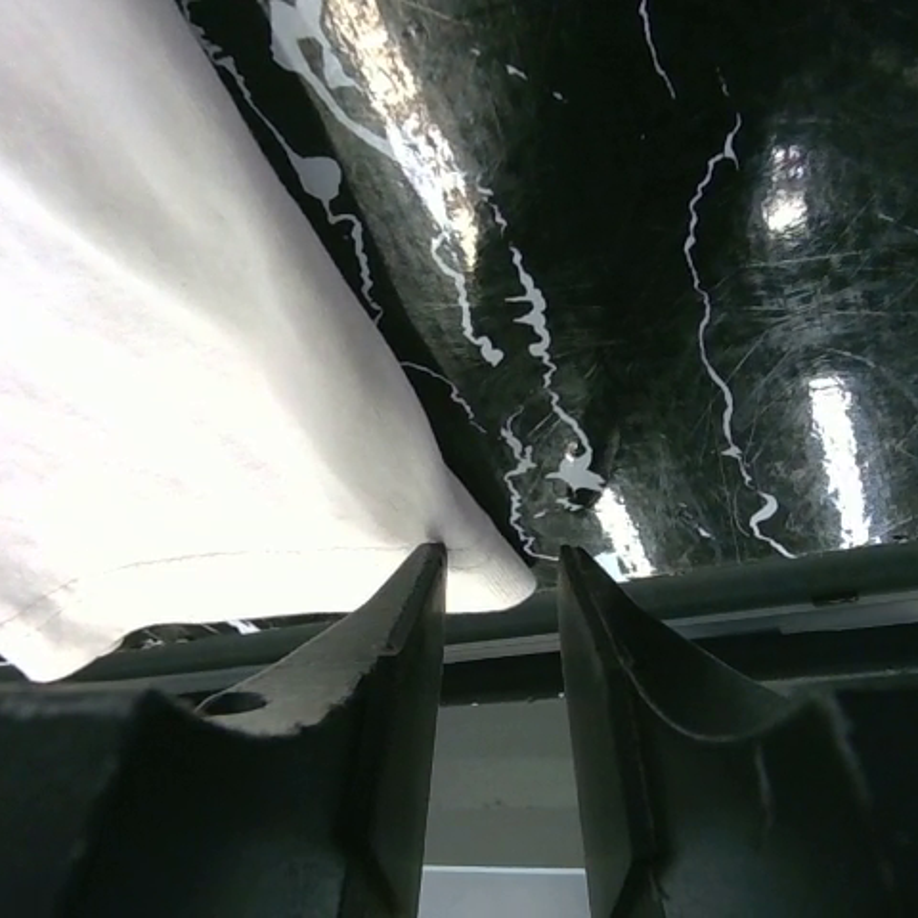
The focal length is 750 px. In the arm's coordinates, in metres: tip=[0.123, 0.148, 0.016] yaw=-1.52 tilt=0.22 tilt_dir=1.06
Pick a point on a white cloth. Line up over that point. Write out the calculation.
White cloth: pixel (100, 383)
Spot straight below the gripper: (508, 532)
Offset right in the image ≈ -0.077 m
Offset up in the image ≈ 0.032 m
Image right, in the arm's axes = (cos(yaw), sin(yaw)) = (cos(-1.52), sin(-1.52)) = (0.051, -0.999)
Image up, in the arm's axes = (-sin(yaw), cos(yaw)) = (0.999, 0.051)
Move = offset right × image right + offset up × image up = -0.077 × (0.051, -0.999) + 0.032 × (0.999, 0.051) = (0.028, 0.079) m
New position = tip + move = (0.123, 0.148) + (0.028, 0.079) = (0.151, 0.227) m
Length of the move = √(0.028² + 0.079²) = 0.084 m
Lined up before moving (within 0.02 m)? 0.084 ≥ 0.02, so no
